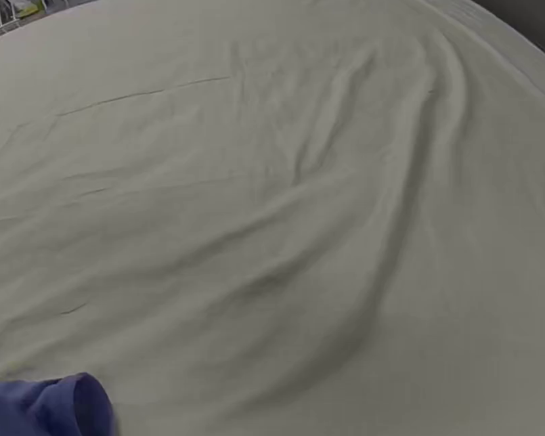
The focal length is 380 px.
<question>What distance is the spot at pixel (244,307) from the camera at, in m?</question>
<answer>0.272 m.</answer>
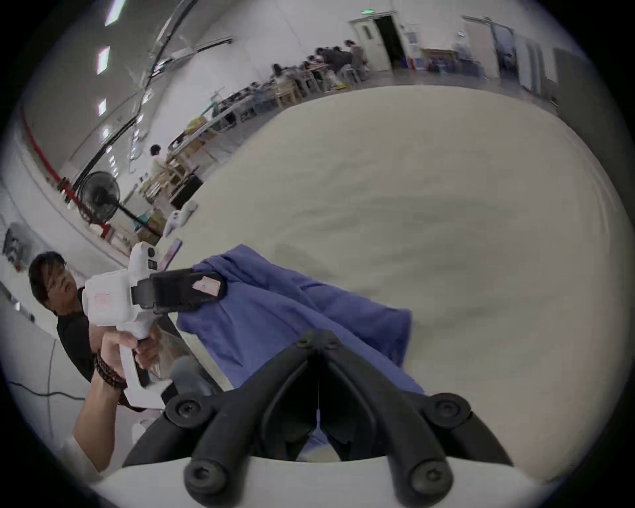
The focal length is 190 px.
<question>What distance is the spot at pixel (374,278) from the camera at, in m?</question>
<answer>0.245 m.</answer>
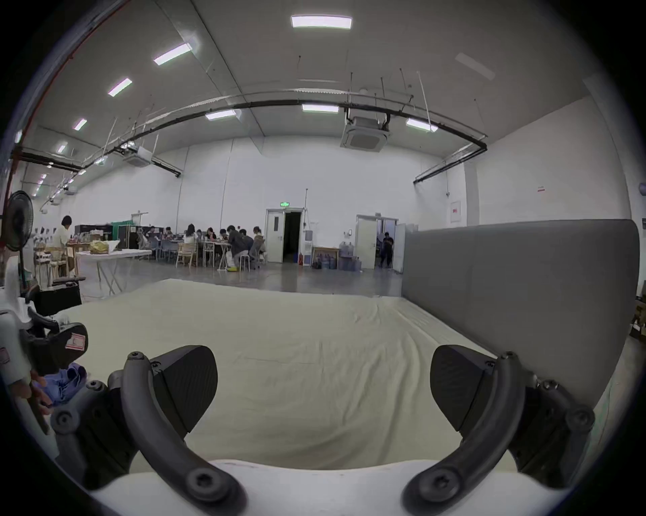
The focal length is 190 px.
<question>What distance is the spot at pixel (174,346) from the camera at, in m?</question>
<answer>0.476 m.</answer>
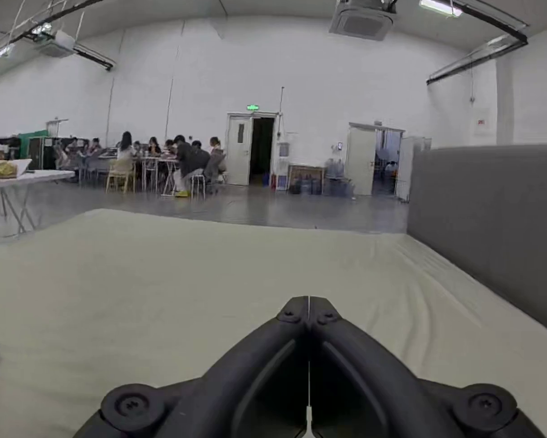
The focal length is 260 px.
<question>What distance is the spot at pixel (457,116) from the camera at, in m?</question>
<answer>6.543 m.</answer>
